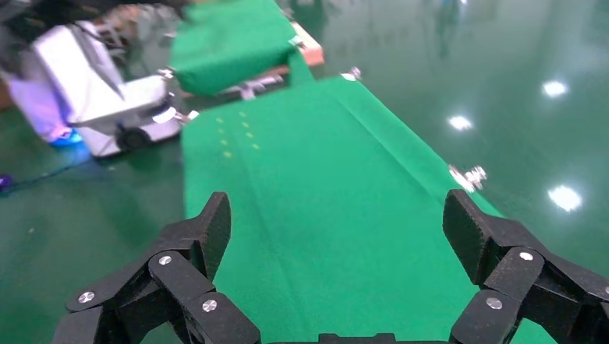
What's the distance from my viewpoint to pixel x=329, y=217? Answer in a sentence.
Its depth is about 0.66 meters.
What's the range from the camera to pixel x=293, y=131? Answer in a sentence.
That's 0.90 meters.
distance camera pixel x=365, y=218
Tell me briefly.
Roughly 0.64 meters from the viewpoint.
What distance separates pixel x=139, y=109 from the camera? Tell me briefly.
1.79 meters, roughly.
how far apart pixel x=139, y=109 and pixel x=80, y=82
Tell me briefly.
Roughly 0.27 meters in a straight line.
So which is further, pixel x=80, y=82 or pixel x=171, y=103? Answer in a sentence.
Pixel x=171, y=103 is more distant.
